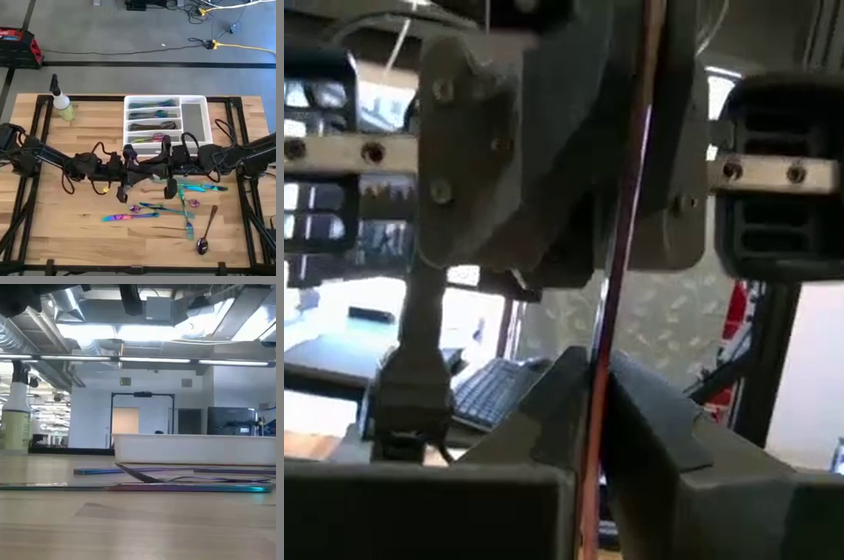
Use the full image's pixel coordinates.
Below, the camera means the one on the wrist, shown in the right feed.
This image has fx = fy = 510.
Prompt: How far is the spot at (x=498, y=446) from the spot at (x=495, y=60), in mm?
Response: Around 90 mm.

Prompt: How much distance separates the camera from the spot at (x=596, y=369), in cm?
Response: I'd say 9.1 cm.

